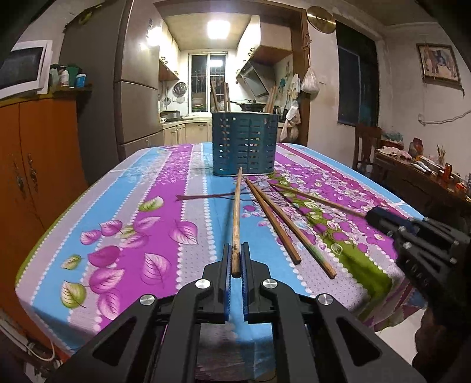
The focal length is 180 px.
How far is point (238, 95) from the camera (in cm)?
320.0
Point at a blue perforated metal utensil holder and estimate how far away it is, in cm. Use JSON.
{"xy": [244, 137], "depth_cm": 36.5}
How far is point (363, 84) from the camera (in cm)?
141.5
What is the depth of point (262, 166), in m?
0.406
